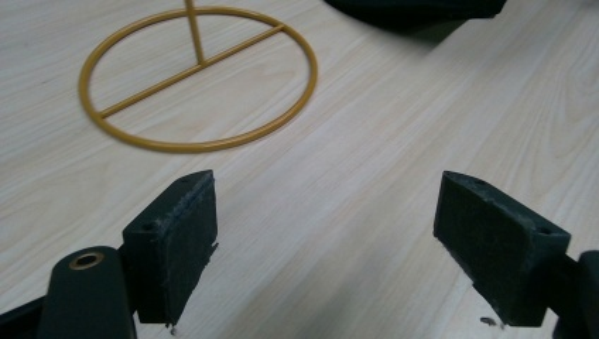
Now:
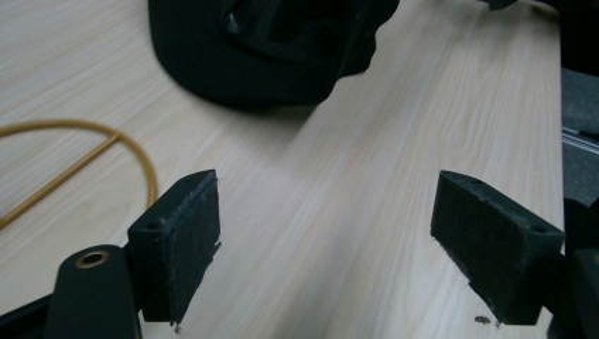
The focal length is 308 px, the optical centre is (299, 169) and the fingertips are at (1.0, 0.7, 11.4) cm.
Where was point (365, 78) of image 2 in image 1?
[496, 19]
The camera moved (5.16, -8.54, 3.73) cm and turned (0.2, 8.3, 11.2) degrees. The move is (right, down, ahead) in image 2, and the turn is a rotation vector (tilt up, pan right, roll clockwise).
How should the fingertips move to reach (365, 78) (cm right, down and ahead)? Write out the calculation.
In image 1: (496, 19)
Lens distortion: small
Without the rotation = (496, 19) rotated by (-0.2, -8.3, -11.2) degrees = (409, 2)
Shift in y = 2 - 78 = -76 px
Pixels from centre = 2 - 169 = -167 px
Depth = (focal length * move down - pixels from centre * move ahead) / shift = (308 * (-8.54) - (-167) * 3.73) / (-76) = (-2630.32 - (-622.91)) / (-76) = -2007.41 / (-76) = 26.4 cm
Right of the camera = (x - centre x) * depth / focal length = (365 - 299) * 26.4 / 308 = 5.7 cm
Down from the camera = (y - centre y) * depth / focal length = (78 - 169) * 26.4 / 308 = -7.8 cm
From the fingertips = (right, down, depth) - fingertips = (5.7, -7.8, 26.4) - (1.0, 0.7, 11.4) = (4.7, -8.5, 15.0) cm
Between the fingers? no
